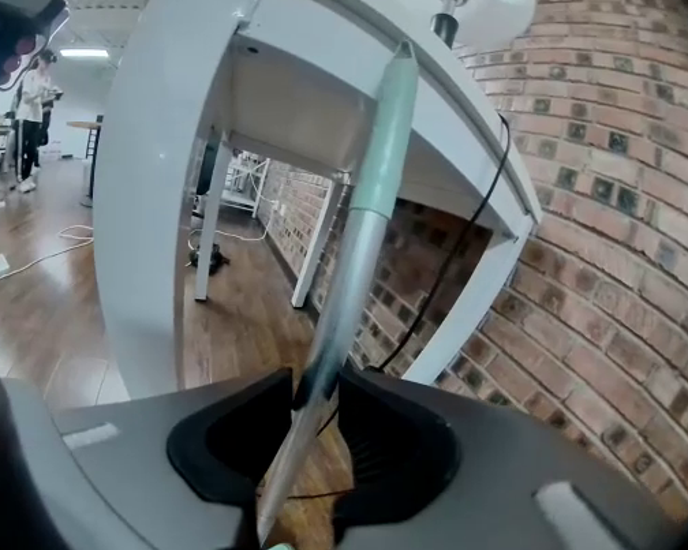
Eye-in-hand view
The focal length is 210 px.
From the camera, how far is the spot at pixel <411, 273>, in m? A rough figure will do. 0.63 m
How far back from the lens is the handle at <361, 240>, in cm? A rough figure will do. 9 cm
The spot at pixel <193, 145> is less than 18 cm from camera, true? Yes
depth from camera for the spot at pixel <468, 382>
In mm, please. 444 mm
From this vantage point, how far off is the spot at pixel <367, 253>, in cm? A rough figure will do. 9 cm
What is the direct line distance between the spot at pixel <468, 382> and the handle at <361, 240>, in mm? 539 mm
